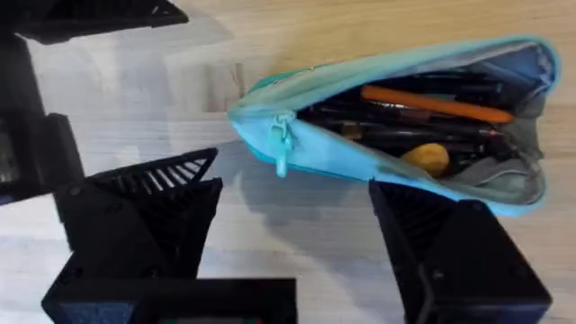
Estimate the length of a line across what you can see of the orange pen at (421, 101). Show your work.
Real size ≈ 11.2 cm
Opposite edges: (362, 91), (512, 118)
Size in pixels = √((512 − 362)² + (118 − 91)²) = 152 px
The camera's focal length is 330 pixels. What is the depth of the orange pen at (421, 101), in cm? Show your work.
Depth = focal length × real size / size in pixels = 330 × 11.2 / 152 = 24.3 cm
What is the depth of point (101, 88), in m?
0.346
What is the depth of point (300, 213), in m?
0.317
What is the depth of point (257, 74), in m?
0.312
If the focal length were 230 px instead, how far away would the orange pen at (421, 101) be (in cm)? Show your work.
Depth = focal length × real size / size in pixels = 230 × 11.2 / 152 = 16.9 cm
